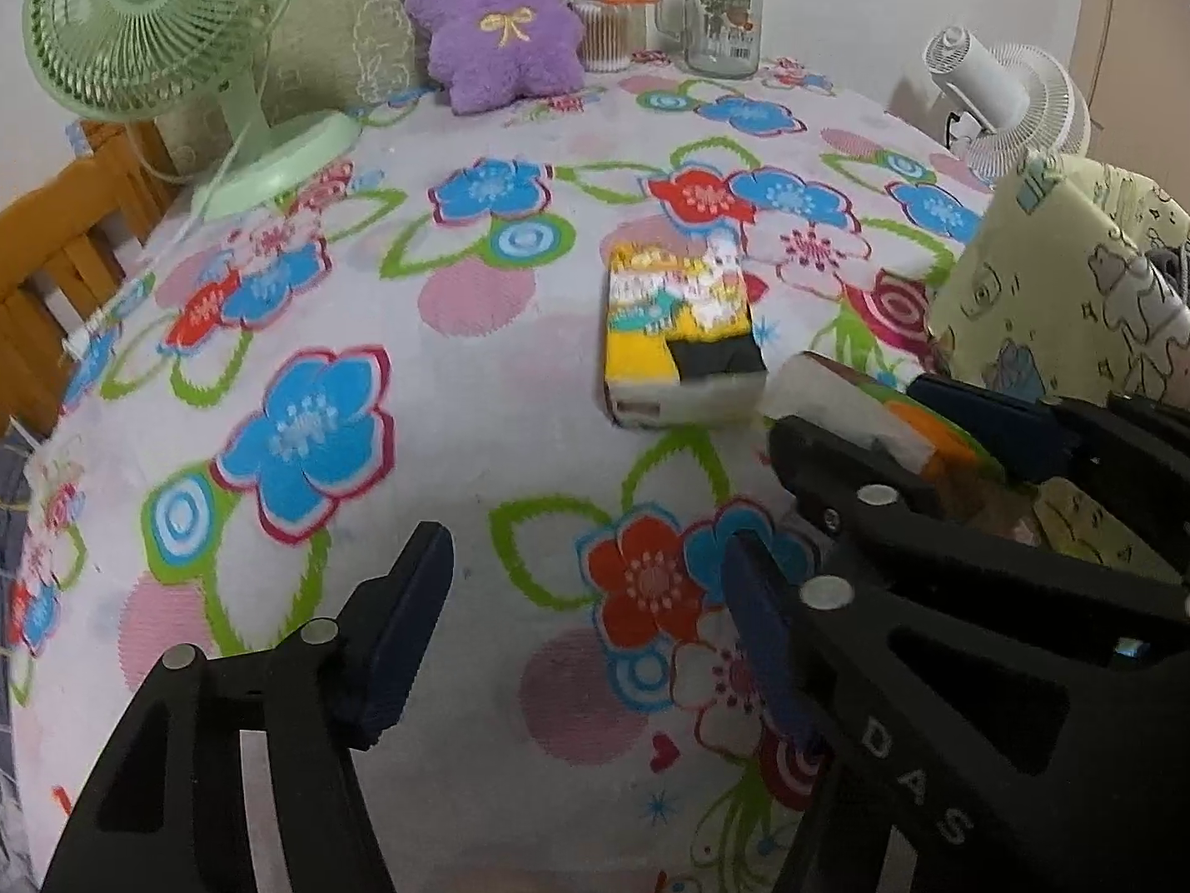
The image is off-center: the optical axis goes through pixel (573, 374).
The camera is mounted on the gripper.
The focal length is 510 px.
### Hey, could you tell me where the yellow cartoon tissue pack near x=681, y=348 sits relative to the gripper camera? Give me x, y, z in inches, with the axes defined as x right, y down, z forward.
[1.2, -0.6, 6.2]

